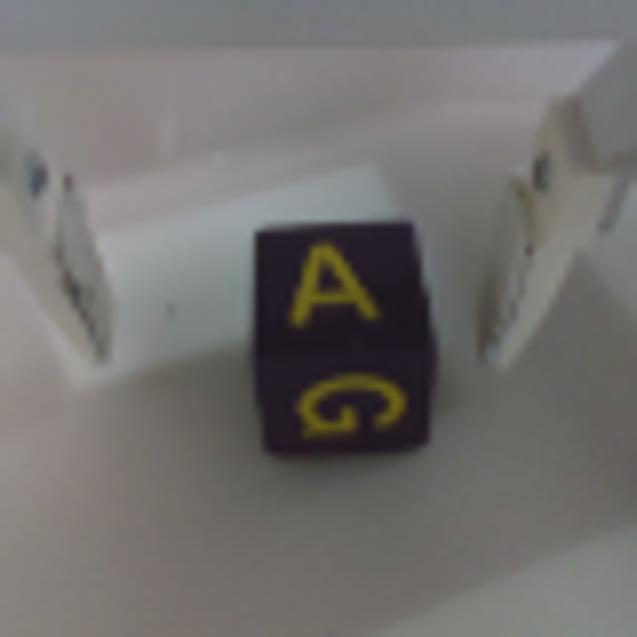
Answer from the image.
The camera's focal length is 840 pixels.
Say the depth of pixel (465, 282). Tell me briefly.
Pixel (465, 282) has a depth from the camera of 8.2in.
The purple block is how far from the camera? Tell me briefly.
The estimated depth of the purple block from the camera is 6.1in.
Measure how far pixel (163, 497) and pixel (529, 370) are from each other. Tell me briefly.
The Euclidean distance from pixel (163, 497) to pixel (529, 370) measures 3.4in.
